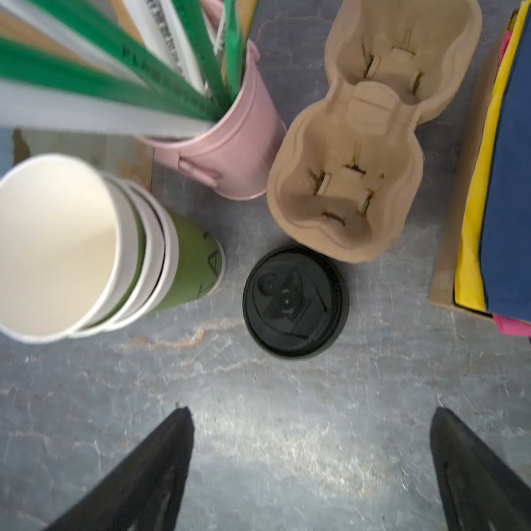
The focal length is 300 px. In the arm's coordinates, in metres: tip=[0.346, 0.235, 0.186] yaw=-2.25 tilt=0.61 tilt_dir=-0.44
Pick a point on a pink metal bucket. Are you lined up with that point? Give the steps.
Pink metal bucket: at (227, 159)
Going straight down, the gripper lands at: (338, 342)
Error right in the image ≈ -0.070 m
Error up in the image ≈ 0.127 m
Image right, in the arm's axes = (cos(yaw), sin(yaw)) = (cos(-2.25), sin(-2.25)) = (-0.628, -0.778)
Image up, in the arm's axes = (-sin(yaw), cos(yaw)) = (0.778, -0.628)
Move = error right · image right + error up · image up = -0.070 · (-0.628, -0.778) + 0.127 · (0.778, -0.628) = (0.143, -0.025) m
Goal = tip + move = (0.346, 0.235) + (0.143, -0.025) = (0.489, 0.210) m
Length of the move = √(0.143² + (-0.025)²) = 0.145 m
Lined up (within 0.02 m)? 0.145 ≥ 0.02, so no
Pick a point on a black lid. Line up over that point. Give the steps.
Black lid: at (295, 290)
Going straight down, the gripper lands at: (338, 342)
Error right in the image ≈ -0.030 m
Error up in the image ≈ 0.042 m
Image right, in the arm's axes = (cos(yaw), sin(yaw)) = (cos(-2.25), sin(-2.25)) = (-0.628, -0.778)
Image up, in the arm's axes = (-sin(yaw), cos(yaw)) = (0.778, -0.628)
Move = error right · image right + error up · image up = -0.030 · (-0.628, -0.778) + 0.042 · (0.778, -0.628) = (0.052, -0.003) m
Goal = tip + move = (0.346, 0.235) + (0.052, -0.003) = (0.398, 0.232) m
Length of the move = √(0.052² + (-0.003)²) = 0.052 m
Lined up to begin with (within 0.02 m)? 0.052 ≥ 0.02, so no
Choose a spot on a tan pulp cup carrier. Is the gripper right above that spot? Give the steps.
Tan pulp cup carrier: at (348, 164)
Going straight down, the gripper lands at: (338, 342)
Error right in the image ≈ 0.011 m
Error up in the image ≈ 0.144 m
Image right, in the arm's axes = (cos(yaw), sin(yaw)) = (cos(-2.25), sin(-2.25)) = (-0.628, -0.778)
Image up, in the arm's axes = (-sin(yaw), cos(yaw)) = (0.778, -0.628)
Move = error right · image right + error up · image up = 0.011 · (-0.628, -0.778) + 0.144 · (0.778, -0.628) = (0.105, -0.099) m
Goal = tip + move = (0.346, 0.235) + (0.105, -0.099) = (0.451, 0.136) m
Length of the move = √(0.105² + (-0.099)²) = 0.144 m
Lined up (within 0.02 m)? 0.144 ≥ 0.02, so no
